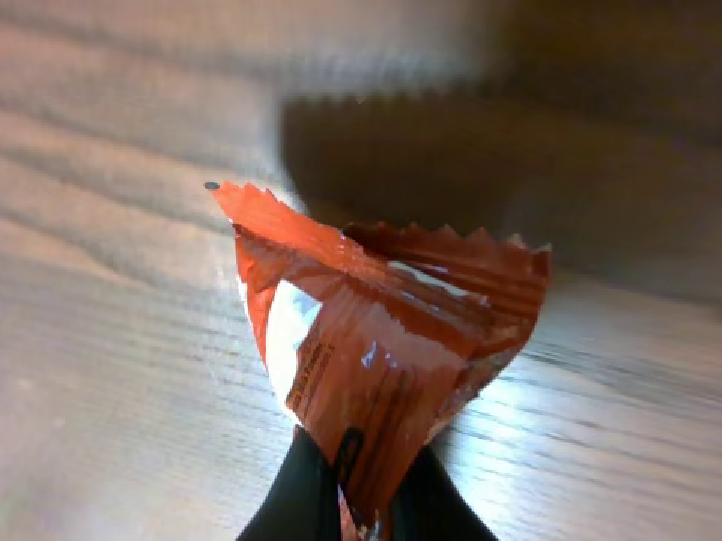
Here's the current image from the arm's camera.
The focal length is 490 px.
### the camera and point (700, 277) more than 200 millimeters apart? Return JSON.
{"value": false}

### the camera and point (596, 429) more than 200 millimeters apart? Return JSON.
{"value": false}

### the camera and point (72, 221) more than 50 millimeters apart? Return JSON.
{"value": true}

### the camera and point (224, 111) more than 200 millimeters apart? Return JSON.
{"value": false}

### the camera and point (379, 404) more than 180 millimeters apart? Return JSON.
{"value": false}

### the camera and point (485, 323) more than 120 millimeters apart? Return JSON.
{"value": false}

